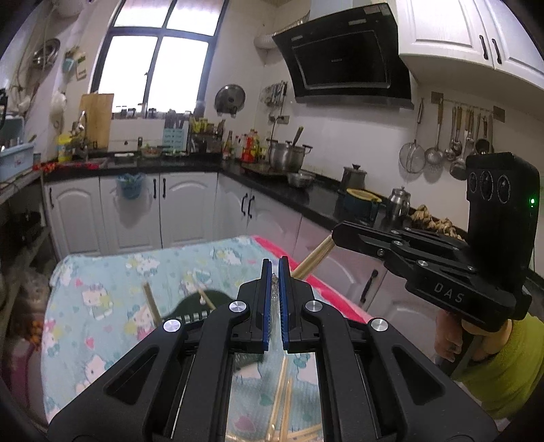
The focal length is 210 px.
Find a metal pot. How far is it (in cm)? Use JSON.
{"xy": [286, 157], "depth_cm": 121.0}
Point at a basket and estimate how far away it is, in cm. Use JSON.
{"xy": [129, 183], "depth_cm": 98.0}
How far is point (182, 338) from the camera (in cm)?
6.0
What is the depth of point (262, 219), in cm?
103.9
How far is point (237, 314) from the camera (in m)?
0.072
